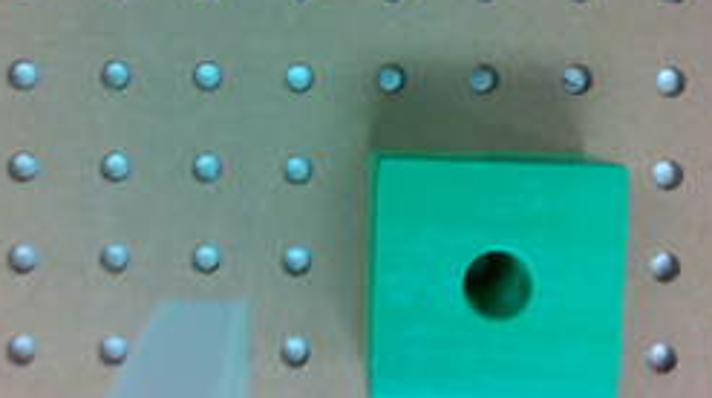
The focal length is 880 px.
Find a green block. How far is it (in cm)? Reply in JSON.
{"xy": [497, 263], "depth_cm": 23.4}
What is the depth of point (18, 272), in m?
0.245
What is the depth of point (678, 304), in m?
0.244
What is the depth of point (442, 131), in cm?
24.2
